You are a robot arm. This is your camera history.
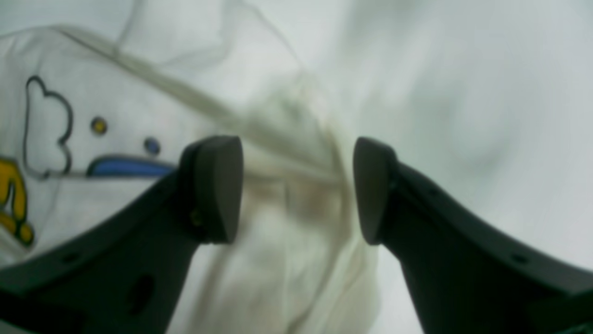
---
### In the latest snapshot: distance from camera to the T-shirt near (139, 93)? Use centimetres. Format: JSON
{"answer_cm": 18.9}

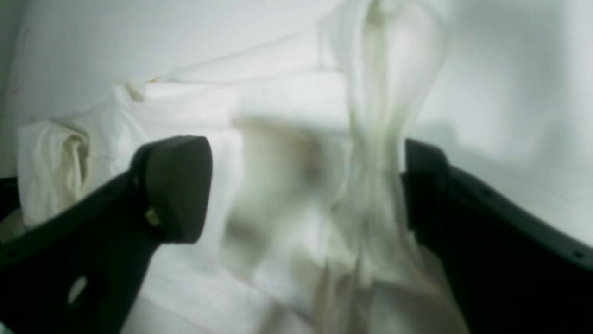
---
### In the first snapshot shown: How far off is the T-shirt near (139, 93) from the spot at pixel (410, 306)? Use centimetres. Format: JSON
{"answer_cm": 24.7}

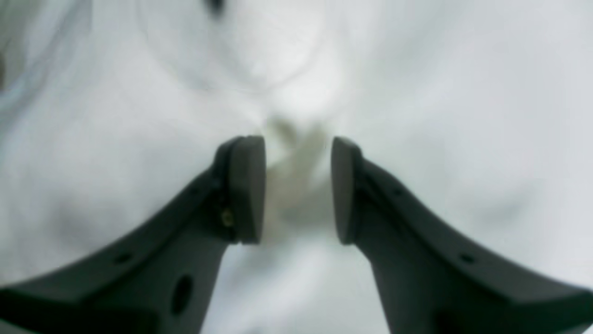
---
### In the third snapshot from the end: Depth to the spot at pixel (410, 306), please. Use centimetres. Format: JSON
{"answer_cm": 17.4}

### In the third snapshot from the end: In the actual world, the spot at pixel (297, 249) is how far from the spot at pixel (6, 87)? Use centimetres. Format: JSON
{"answer_cm": 26.0}

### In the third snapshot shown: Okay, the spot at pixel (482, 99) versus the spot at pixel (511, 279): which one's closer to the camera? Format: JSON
{"answer": "spot at pixel (511, 279)"}

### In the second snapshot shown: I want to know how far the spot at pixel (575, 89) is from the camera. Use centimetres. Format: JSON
{"answer_cm": 8.5}

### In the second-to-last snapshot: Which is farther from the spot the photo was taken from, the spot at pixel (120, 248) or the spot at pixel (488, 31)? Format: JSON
{"answer": "spot at pixel (488, 31)"}

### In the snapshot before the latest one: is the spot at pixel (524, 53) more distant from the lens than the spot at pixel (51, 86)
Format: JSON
{"answer": false}

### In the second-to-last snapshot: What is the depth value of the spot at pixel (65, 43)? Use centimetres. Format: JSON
{"answer_cm": 34.0}

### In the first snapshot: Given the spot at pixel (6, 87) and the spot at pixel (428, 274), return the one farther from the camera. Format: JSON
{"answer": "spot at pixel (6, 87)"}

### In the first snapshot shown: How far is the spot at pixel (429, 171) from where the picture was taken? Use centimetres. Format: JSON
{"answer_cm": 17.2}

